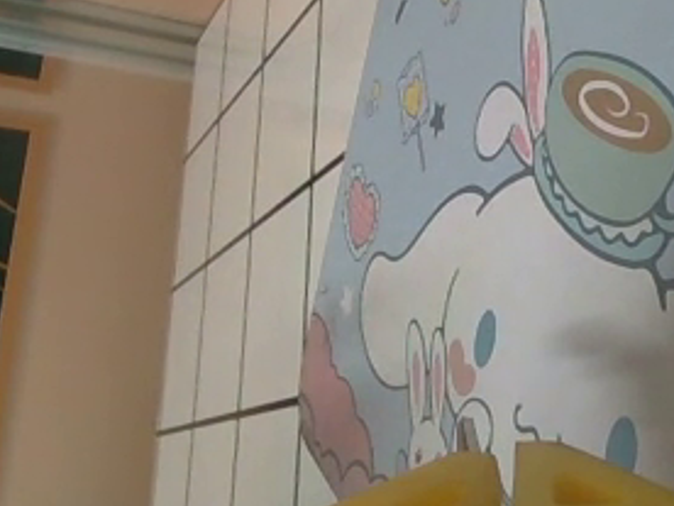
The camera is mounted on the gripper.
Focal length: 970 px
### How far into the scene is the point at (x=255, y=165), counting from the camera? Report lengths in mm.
approximately 561 millimetres

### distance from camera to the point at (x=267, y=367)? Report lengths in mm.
approximately 491 millimetres

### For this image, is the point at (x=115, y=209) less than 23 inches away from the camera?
no

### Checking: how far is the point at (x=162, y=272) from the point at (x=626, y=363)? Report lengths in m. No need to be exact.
approximately 0.73 metres

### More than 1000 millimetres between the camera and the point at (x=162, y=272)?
no

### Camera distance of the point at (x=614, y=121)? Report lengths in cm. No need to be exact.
approximately 11 centimetres

